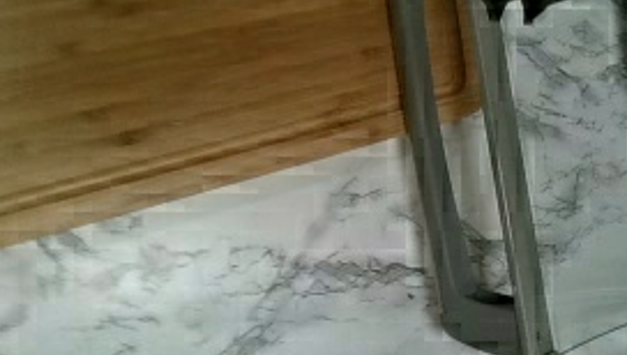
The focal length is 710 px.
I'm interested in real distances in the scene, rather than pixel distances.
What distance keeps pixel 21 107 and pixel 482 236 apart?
26.8cm

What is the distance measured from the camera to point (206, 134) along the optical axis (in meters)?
0.386

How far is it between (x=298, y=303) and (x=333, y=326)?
2.4 centimetres

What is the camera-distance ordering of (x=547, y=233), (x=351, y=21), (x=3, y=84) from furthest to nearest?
1. (x=547, y=233)
2. (x=351, y=21)
3. (x=3, y=84)

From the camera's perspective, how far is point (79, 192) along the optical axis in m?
0.370

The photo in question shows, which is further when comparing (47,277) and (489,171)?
(489,171)

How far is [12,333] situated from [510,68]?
322 mm

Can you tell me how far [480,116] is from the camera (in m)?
0.444

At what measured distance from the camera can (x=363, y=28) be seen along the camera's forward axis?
40.9 centimetres

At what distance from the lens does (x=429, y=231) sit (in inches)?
15.59

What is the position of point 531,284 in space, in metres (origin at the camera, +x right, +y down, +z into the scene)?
(0.112, 0.055, 0.360)

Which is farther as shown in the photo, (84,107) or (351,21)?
(351,21)

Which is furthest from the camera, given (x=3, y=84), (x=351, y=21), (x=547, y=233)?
(x=547, y=233)

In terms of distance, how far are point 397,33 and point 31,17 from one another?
0.630 feet

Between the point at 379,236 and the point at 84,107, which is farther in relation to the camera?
the point at 379,236

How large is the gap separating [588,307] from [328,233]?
0.182 metres

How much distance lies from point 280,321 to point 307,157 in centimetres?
9.2

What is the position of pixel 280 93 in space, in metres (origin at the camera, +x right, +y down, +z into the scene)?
(-0.019, -0.047, 0.396)

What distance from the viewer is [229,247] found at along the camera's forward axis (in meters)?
0.402

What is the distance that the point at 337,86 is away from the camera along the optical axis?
0.404 meters

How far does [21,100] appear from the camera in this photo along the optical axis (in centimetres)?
36.5

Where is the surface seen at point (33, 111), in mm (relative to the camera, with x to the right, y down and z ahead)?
(-137, -33, 366)

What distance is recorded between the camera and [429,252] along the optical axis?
0.430 meters
